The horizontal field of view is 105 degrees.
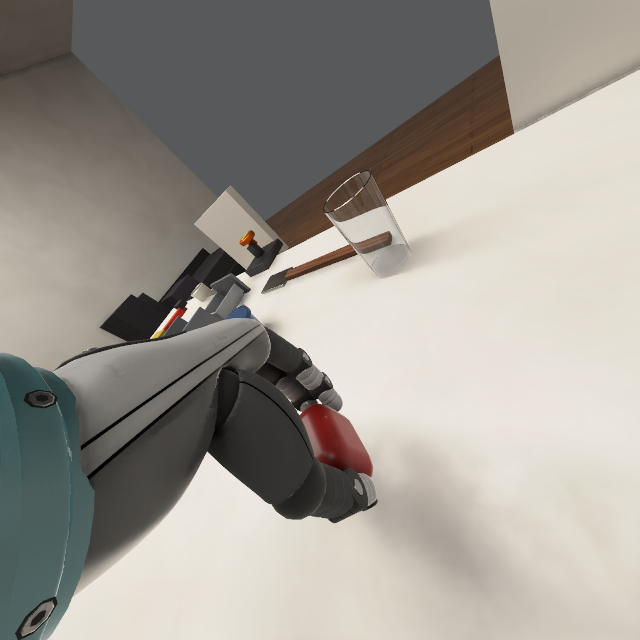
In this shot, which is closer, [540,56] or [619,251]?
[619,251]

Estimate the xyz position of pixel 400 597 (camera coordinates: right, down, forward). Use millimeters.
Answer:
(50, 173, 153)

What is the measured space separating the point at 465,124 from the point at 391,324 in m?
2.843

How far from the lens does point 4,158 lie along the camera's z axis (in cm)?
234.0

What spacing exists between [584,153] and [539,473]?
1.061 ft

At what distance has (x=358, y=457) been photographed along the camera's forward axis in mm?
138

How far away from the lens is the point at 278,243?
0.745 meters

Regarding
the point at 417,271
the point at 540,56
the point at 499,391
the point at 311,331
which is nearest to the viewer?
the point at 499,391

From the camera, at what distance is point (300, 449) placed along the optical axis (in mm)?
86

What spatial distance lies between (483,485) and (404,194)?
45.3 centimetres

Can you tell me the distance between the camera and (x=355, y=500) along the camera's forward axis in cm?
10.7

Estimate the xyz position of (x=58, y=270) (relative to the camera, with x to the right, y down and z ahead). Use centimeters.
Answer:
(-267.4, -50.6, 250.4)

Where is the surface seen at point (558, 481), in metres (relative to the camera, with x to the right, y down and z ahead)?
(0.136, 0.092, 0.140)

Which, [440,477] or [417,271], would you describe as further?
[417,271]

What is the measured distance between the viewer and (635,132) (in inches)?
9.22

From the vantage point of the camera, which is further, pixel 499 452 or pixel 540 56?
pixel 540 56

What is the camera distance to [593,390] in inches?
5.98

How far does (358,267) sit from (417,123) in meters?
3.625

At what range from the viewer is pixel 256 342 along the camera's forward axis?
4.46 inches

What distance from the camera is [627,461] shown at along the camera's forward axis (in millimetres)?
129

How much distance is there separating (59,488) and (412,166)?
2926 mm

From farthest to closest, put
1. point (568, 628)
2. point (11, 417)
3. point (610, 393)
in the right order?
point (610, 393) > point (568, 628) > point (11, 417)

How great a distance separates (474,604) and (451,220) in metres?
0.360
